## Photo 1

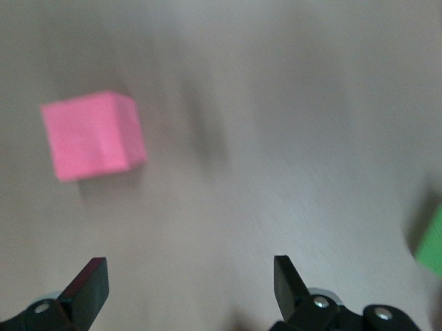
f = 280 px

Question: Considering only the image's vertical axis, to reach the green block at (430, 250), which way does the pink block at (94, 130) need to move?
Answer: down

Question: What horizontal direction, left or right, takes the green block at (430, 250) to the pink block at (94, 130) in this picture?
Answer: left

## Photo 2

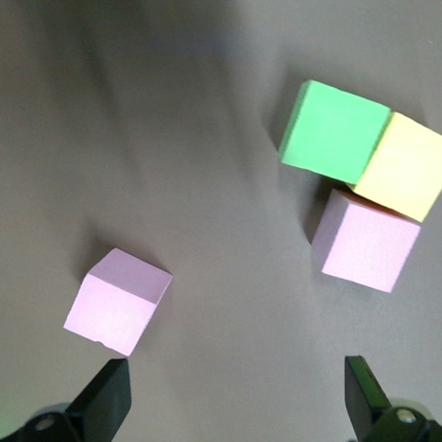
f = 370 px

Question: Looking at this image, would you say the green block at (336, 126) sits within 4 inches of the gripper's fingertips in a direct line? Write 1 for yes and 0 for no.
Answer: 0

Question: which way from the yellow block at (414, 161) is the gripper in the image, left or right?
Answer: left

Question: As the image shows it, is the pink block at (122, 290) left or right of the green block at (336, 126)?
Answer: left

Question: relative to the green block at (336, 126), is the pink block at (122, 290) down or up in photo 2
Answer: down

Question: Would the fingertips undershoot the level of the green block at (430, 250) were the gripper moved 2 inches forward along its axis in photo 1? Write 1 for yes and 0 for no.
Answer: 1

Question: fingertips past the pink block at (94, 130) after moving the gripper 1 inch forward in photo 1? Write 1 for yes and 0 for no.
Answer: 0

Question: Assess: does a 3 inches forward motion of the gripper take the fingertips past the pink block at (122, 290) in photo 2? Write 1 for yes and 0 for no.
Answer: 0

